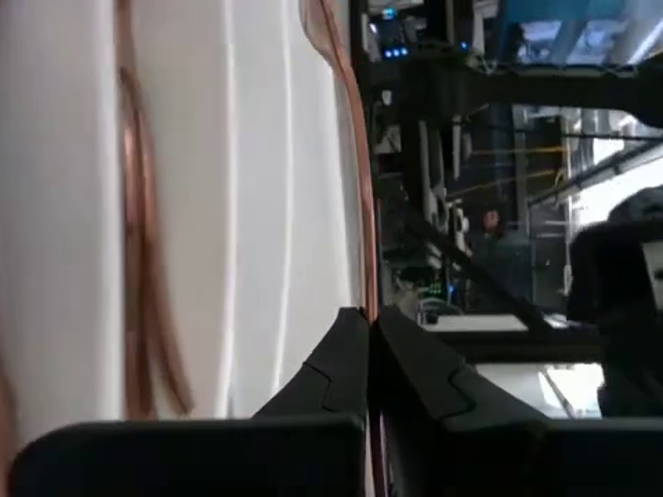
> Is point (524, 36) in front of point (578, 349), as seen from the camera? Write 1 for yes and 0 for no.
0
> Camera-to-point (31, 185) range in centimetres? Number only.
10.0
> i need the depth for point (149, 112)
Measure in centimetres. Number only.
15.6
> What distance is point (254, 348) from the camera at in centimetres? Number only.
22.8
> what is distance of point (423, 182) to the camera
Measure in centimetres. Number only.
111.9
> What's the depth of point (363, 354) in this frame in centimetres? Number only.
7.9
